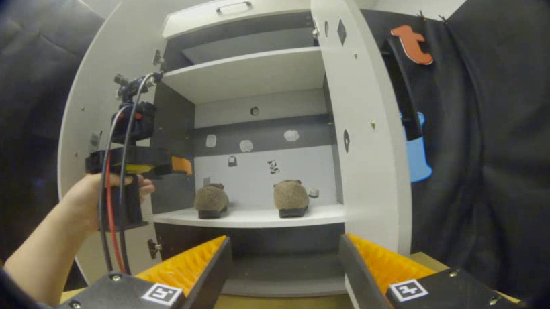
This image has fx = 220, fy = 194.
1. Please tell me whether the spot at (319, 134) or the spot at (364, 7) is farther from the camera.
The spot at (364, 7)
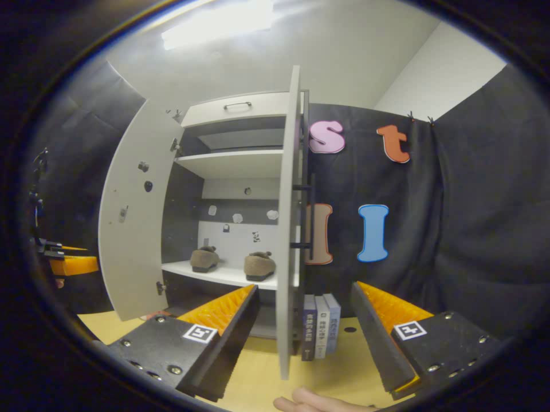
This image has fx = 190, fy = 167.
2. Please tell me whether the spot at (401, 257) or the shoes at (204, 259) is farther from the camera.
The spot at (401, 257)
